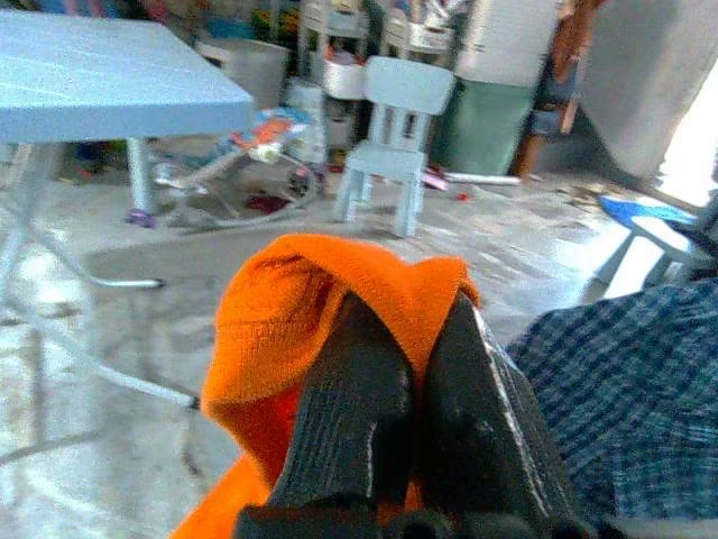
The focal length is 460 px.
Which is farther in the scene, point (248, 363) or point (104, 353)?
point (104, 353)

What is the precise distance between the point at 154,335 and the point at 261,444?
121.4 cm

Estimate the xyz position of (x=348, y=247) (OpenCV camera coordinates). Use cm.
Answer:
(-0.2, -0.3, 8.1)

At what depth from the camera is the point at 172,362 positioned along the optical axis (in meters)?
1.121

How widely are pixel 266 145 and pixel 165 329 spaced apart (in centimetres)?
74.5

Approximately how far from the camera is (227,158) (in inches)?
61.55

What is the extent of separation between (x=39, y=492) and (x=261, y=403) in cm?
101.7

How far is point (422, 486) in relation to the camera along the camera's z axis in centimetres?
6.5

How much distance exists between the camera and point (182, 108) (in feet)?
1.924

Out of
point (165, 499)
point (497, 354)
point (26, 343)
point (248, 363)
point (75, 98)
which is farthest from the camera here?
point (26, 343)

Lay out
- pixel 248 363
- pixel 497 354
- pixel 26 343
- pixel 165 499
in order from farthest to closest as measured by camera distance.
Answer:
pixel 26 343 > pixel 165 499 > pixel 248 363 > pixel 497 354

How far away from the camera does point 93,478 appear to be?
870 mm

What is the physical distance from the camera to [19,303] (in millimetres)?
782

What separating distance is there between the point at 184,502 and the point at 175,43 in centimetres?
88.8

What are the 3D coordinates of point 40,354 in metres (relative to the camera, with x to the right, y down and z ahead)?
(-0.755, 0.215, 1.089)

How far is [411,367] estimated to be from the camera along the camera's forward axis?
63 mm

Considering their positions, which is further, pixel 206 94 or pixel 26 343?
pixel 26 343

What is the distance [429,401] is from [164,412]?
1081 mm

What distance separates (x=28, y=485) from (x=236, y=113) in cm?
78.9

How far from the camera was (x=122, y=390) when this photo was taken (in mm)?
1035

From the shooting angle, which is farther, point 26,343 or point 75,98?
point 26,343

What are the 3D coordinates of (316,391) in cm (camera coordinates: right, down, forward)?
(-0.5, 1.7, 6.1)

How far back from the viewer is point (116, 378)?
94.6 centimetres
